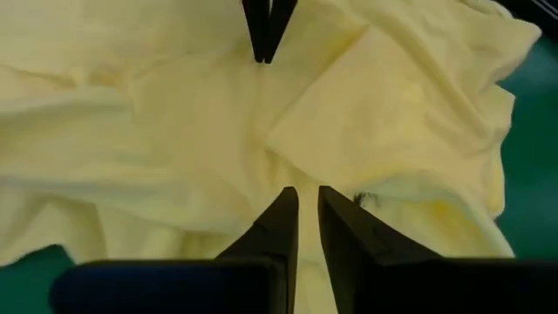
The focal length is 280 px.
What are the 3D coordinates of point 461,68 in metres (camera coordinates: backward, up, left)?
(-0.218, 0.069, -0.142)

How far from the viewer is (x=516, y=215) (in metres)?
0.24

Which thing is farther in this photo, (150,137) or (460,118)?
(460,118)

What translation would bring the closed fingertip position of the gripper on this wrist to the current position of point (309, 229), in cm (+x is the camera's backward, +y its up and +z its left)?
(-5.2, -2.2, -0.8)

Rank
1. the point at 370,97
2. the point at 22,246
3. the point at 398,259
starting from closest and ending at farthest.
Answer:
the point at 398,259 < the point at 22,246 < the point at 370,97

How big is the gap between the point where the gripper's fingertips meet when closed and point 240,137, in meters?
0.07

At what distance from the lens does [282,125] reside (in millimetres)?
164

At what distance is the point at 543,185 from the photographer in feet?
0.85

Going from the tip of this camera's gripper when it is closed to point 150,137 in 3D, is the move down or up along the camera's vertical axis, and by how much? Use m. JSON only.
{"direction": "up", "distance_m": 0.029}

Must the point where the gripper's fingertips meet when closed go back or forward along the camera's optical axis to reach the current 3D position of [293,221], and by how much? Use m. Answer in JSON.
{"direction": "back", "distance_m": 0.032}

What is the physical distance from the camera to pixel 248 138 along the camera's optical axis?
6.28 inches

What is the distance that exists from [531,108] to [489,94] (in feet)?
0.38

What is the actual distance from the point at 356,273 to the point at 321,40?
161 millimetres

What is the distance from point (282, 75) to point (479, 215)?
0.16m

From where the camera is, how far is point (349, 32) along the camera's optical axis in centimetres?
19.4

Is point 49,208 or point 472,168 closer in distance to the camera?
point 49,208

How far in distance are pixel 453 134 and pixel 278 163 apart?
0.14 m

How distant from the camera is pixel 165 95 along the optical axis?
6.03 inches

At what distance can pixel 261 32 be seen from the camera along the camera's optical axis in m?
0.15

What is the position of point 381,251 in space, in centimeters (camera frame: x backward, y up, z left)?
(-6.0, -2.0, -2.2)

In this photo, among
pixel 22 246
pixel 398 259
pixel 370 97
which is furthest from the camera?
pixel 370 97

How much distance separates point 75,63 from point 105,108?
38mm

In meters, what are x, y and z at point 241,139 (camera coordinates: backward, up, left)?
(-0.158, 0.010, 0.020)

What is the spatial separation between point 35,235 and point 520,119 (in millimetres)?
386

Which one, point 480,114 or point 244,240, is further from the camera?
point 480,114

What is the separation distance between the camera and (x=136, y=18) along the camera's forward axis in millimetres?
168

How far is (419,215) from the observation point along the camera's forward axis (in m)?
0.19
